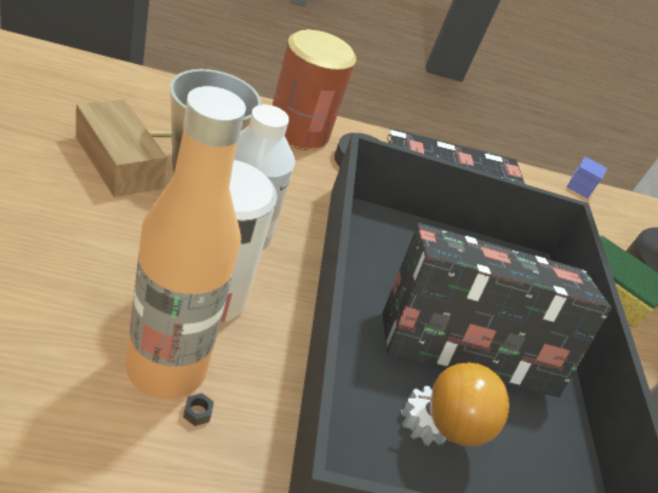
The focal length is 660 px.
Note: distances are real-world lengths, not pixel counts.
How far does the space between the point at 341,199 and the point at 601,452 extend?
309 mm

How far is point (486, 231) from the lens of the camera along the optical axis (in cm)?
72.4

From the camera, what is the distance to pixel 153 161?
609 mm

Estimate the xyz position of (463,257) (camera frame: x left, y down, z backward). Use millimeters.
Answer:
(-105, 9, -520)

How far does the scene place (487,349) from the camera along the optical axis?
1.762 feet

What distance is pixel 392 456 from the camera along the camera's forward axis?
0.491m

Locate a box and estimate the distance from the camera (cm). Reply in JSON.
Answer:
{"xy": [491, 310], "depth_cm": 52.1}

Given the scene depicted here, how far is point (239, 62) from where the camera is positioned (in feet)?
8.135

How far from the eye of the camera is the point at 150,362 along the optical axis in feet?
1.478

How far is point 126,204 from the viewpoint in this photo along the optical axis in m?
0.611

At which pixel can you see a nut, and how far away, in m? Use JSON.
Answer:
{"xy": [201, 402], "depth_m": 0.477}

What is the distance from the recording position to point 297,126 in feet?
2.390

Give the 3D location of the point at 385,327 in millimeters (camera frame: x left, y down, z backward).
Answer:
(-49, 70, -567)
